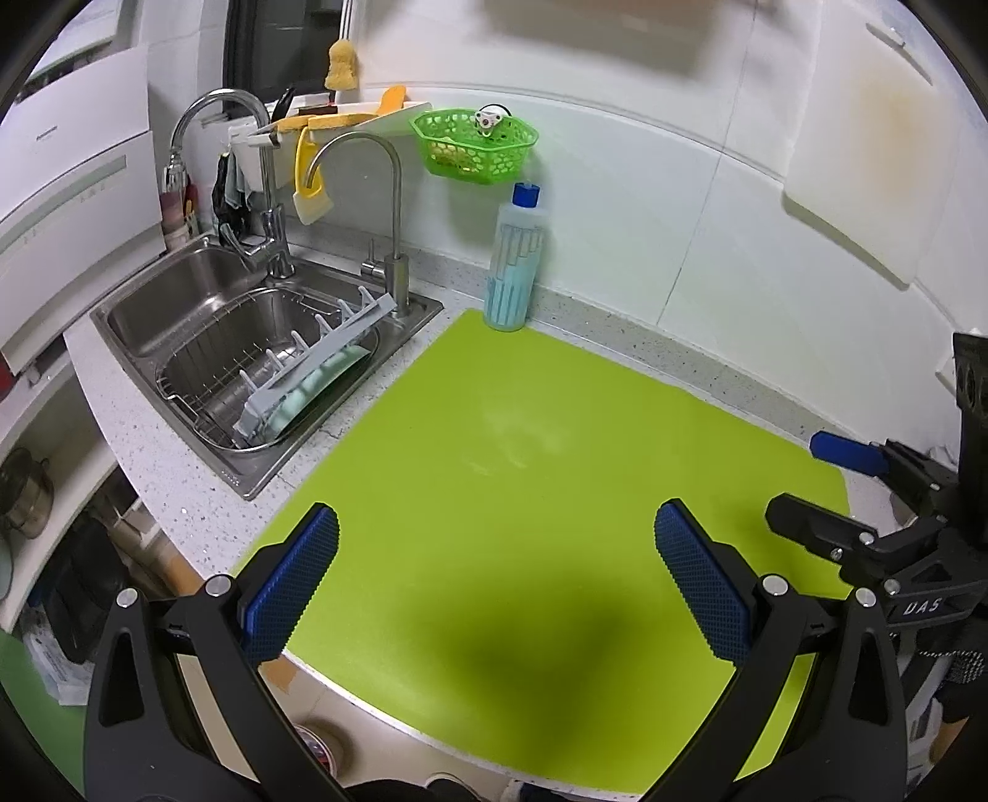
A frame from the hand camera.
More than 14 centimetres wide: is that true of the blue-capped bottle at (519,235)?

No.

